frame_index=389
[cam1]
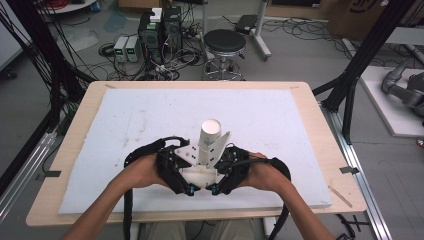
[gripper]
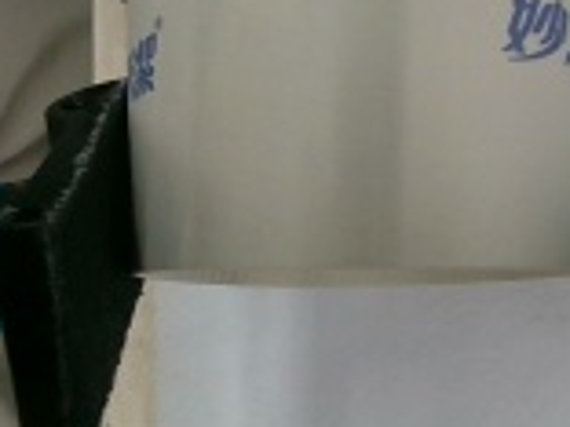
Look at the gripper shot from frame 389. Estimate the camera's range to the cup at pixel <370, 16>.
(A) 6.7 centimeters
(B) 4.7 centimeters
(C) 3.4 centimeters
A
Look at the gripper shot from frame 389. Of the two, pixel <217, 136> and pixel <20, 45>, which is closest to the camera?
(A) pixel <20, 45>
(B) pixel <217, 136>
B
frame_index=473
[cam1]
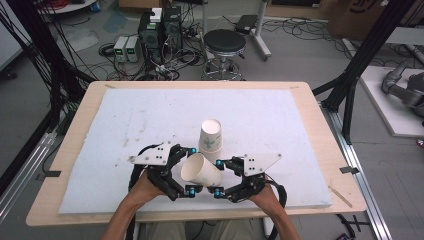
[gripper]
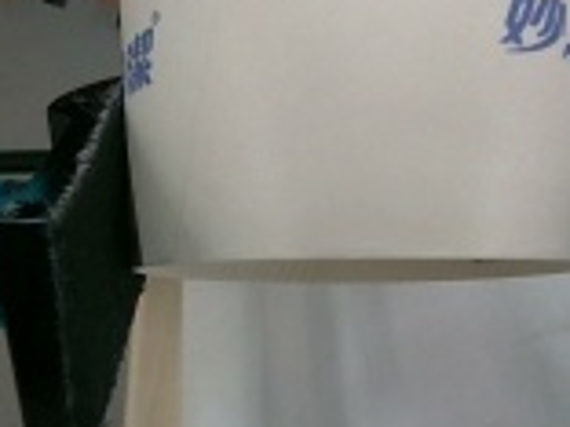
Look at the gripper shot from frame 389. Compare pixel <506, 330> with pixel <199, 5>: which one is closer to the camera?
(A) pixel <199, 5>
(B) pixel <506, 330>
A
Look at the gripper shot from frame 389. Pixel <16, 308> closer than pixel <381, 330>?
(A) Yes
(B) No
A
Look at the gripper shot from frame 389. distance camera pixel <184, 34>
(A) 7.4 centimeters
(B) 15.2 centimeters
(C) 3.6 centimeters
A
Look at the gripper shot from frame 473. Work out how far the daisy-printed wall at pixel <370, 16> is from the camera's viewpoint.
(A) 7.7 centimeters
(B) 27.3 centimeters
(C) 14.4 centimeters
A
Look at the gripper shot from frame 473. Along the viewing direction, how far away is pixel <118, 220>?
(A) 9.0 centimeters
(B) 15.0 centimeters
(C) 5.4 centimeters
A
